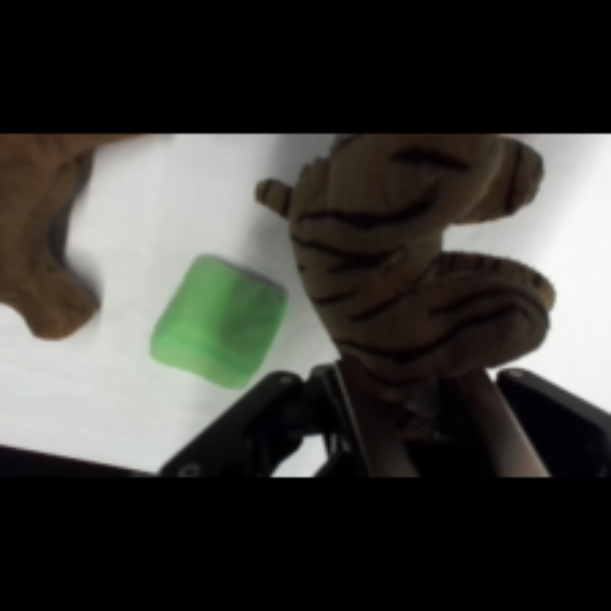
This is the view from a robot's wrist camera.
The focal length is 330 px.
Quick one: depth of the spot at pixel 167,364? ~26.8cm
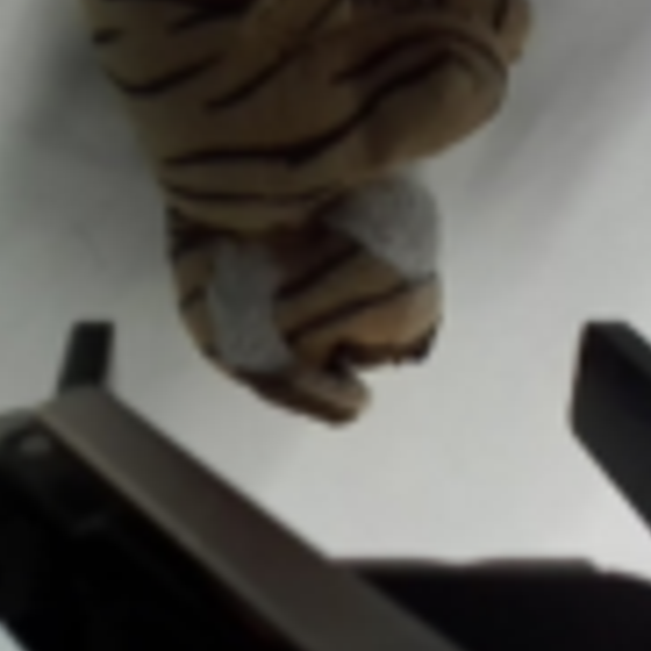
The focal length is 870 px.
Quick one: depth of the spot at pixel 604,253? ~26.1cm
